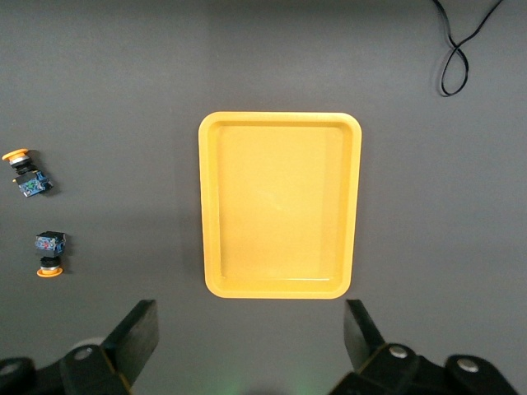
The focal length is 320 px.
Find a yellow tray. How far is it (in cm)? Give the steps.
Location: (280, 206)
Edges: (278, 298), (280, 112)
Size in pixels = sqrt((280 - 278)^2 + (298 - 112)^2) = 186 px
Real size ≈ 33.3 cm
Depth = focal length * real size / size in pixels = 320 * 33.3 / 186 = 57.3 cm
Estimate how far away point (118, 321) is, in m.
0.640
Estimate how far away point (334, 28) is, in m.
0.502
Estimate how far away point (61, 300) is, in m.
0.631
